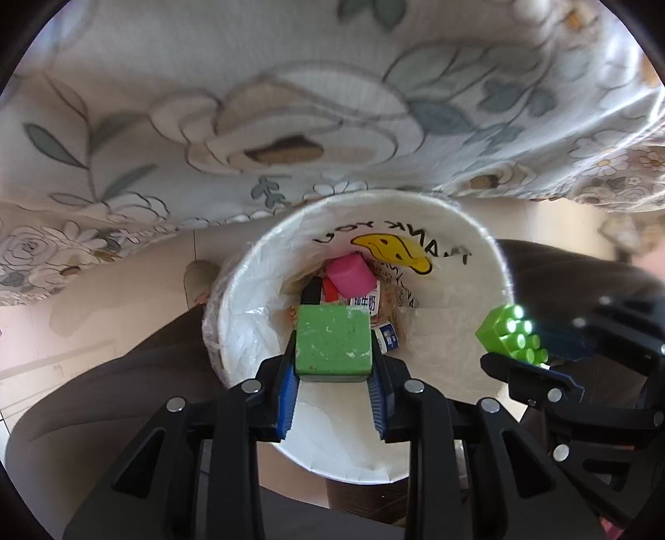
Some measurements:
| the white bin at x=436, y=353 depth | 27.2 cm |
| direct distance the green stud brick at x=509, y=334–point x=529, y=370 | 2.2 cm |
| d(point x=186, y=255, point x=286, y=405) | 44.0 cm |
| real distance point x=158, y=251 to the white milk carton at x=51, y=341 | not visible |
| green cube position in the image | x=332, y=340 |
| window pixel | not in frame |
